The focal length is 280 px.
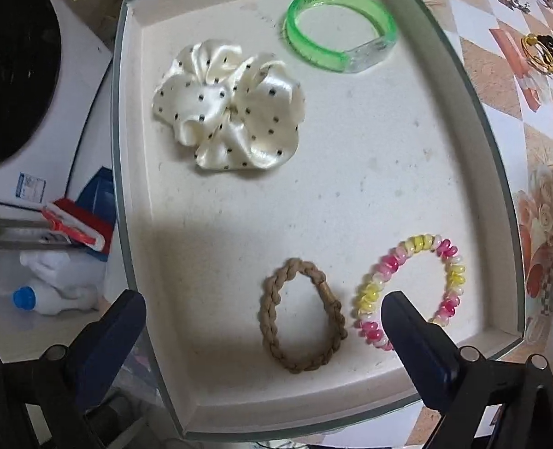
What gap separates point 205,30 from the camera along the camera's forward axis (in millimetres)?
168

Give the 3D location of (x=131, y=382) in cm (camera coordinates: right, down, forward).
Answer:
(-10.2, 11.5, 16.2)

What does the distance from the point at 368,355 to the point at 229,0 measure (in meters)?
0.268

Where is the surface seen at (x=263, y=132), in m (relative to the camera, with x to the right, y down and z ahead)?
(-0.006, -0.045, 0.134)

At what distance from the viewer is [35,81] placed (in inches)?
18.33

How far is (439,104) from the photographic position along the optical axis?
159mm

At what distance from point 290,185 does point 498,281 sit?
0.489 ft

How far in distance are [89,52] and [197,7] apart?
79.8 cm

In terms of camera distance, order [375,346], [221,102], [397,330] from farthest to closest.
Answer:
[375,346] → [221,102] → [397,330]

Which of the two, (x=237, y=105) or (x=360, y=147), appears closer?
(x=237, y=105)

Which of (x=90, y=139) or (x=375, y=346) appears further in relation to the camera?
(x=90, y=139)

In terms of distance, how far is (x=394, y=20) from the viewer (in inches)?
6.52

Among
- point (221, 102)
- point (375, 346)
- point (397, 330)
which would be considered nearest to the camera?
point (397, 330)

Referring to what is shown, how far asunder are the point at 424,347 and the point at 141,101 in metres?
0.205

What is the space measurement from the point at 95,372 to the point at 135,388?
136 millimetres

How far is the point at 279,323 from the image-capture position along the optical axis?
0.151 m

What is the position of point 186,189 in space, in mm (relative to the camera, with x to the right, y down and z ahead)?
(-52, -20, 159)

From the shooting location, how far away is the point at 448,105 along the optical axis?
0.503 feet

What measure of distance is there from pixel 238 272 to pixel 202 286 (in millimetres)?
23

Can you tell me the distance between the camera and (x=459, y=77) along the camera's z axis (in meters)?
0.135

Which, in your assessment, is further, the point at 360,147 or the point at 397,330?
the point at 360,147

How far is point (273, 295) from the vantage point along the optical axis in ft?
0.496

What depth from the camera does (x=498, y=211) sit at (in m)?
0.133
